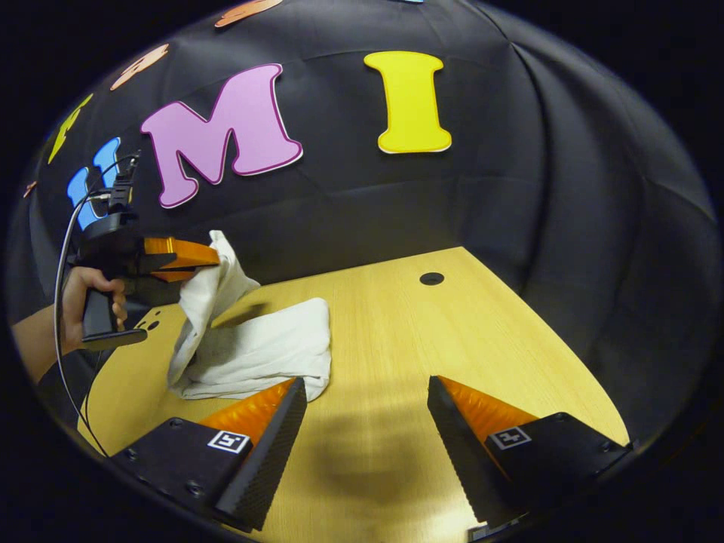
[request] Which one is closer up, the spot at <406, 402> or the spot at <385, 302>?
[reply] The spot at <406, 402>, it seems.
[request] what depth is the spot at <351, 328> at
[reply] Maybe 40.8 centimetres.
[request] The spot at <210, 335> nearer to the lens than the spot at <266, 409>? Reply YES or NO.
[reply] NO
